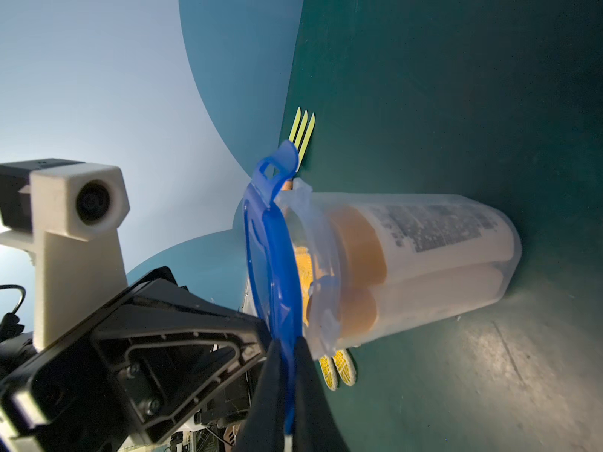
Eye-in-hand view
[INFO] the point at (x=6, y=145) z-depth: 387 mm
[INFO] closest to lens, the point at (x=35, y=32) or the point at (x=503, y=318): The point at (x=503, y=318)
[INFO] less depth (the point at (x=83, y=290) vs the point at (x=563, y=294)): The point at (x=83, y=290)
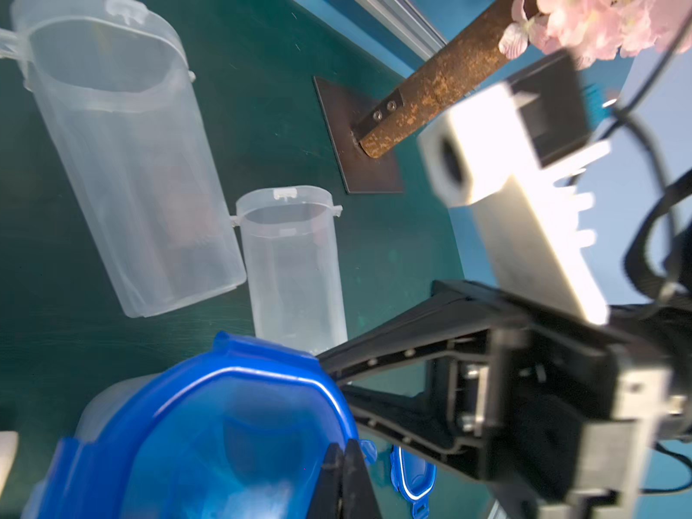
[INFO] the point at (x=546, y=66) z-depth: 96 mm
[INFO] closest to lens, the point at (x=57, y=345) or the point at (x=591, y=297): The point at (x=591, y=297)
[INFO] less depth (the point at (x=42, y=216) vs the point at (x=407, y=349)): The point at (x=407, y=349)
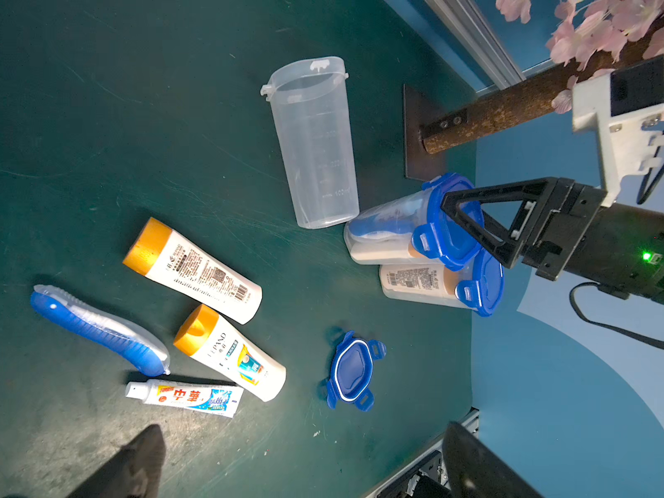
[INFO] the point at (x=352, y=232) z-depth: 376 mm
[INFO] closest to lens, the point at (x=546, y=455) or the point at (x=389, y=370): The point at (x=389, y=370)
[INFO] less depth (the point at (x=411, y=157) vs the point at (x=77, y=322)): The point at (x=77, y=322)
